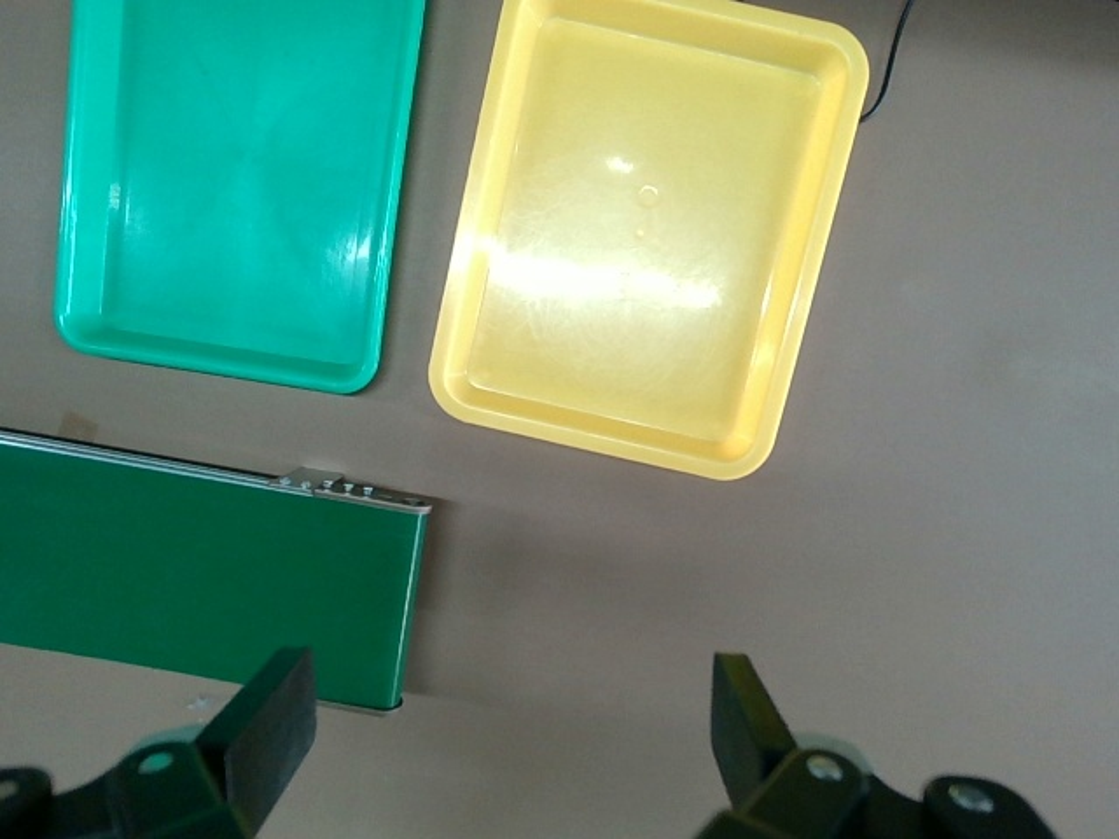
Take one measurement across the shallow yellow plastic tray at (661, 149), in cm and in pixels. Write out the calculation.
True size ≈ 26.2 cm
Edge pixels: (468, 181), (819, 262)
Size in the image = sqrt((819 - 468)^2 + (262 - 181)^2) = 360 px
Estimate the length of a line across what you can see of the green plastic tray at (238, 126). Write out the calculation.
True size ≈ 25.3 cm
Edge pixels: (63, 177), (398, 197)
Size in the image = sqrt((398 - 63)^2 + (197 - 177)^2) = 336 px
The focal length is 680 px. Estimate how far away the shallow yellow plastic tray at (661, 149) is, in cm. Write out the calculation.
Distance from the camera = focal length * true size / size in the image = 680 * 26.2 / 360 = 49.5 cm
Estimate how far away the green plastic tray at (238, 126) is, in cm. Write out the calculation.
Distance from the camera = focal length * true size / size in the image = 680 * 25.3 / 336 = 51.2 cm
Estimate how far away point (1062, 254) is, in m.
0.512
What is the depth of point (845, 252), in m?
0.515
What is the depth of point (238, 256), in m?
0.527
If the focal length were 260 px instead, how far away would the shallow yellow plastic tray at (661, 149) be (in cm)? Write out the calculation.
Distance from the camera = focal length * true size / size in the image = 260 * 26.2 / 360 = 18.9 cm
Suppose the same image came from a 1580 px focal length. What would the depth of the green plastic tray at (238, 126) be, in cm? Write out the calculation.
Distance from the camera = focal length * true size / size in the image = 1580 * 25.3 / 336 = 119.0 cm
